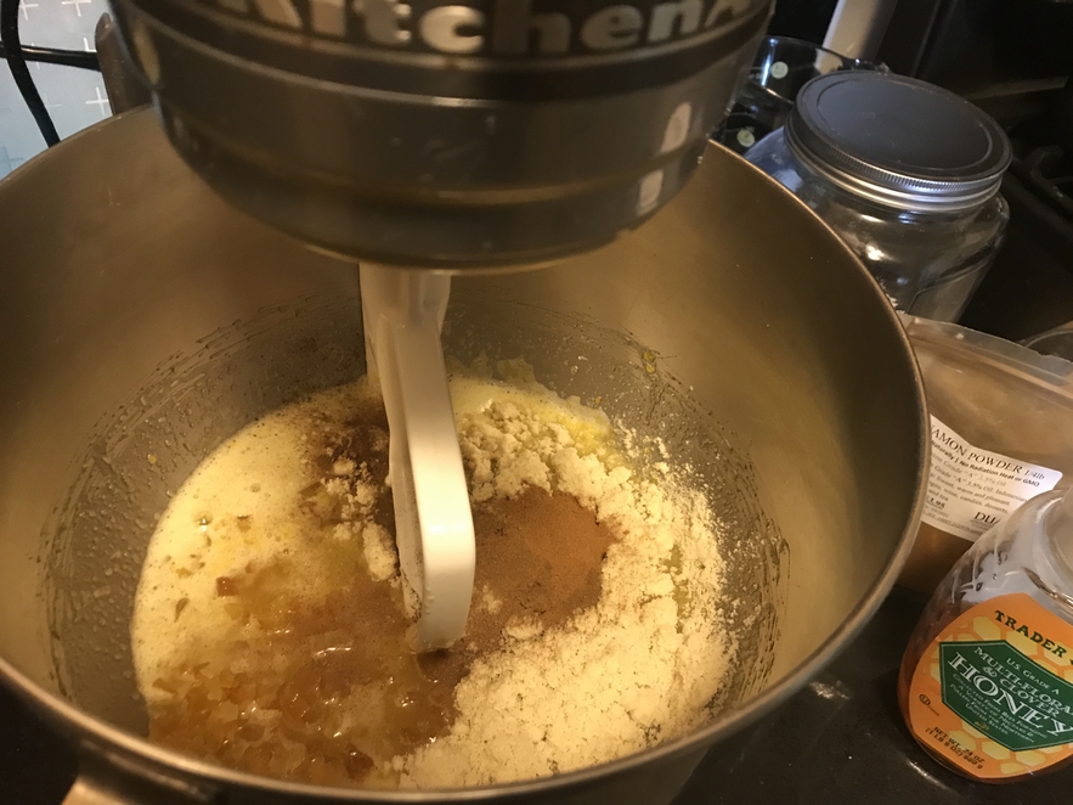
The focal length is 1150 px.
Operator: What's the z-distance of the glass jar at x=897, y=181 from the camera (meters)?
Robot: It's about 0.563 meters away.
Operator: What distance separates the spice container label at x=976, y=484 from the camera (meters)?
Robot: 0.560 meters or so.
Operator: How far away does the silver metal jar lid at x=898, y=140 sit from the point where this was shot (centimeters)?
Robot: 59.2 centimeters or so.
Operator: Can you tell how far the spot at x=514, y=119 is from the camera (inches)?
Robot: 12.9 inches.
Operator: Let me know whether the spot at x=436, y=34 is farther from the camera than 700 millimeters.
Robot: No
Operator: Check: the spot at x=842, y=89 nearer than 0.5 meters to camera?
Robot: No
